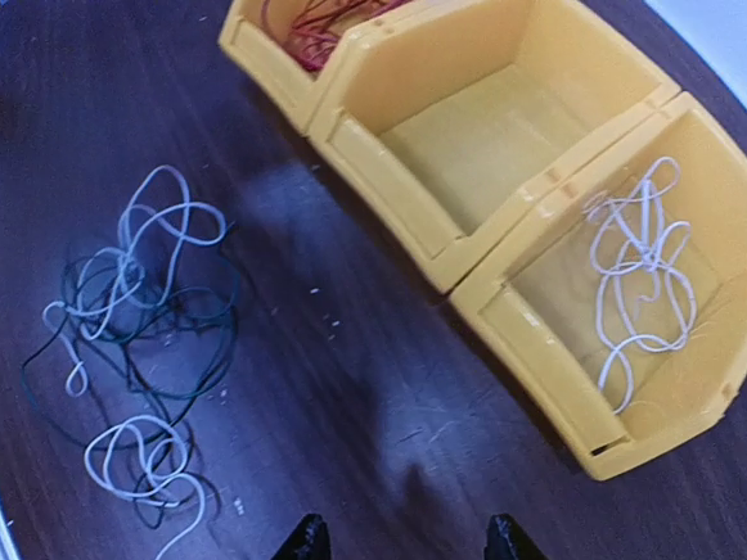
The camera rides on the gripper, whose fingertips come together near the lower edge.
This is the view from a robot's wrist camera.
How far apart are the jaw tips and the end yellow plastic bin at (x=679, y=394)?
About 152 mm straight-line.
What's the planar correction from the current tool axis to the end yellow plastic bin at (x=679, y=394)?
Go 128 mm right and 20 mm down.
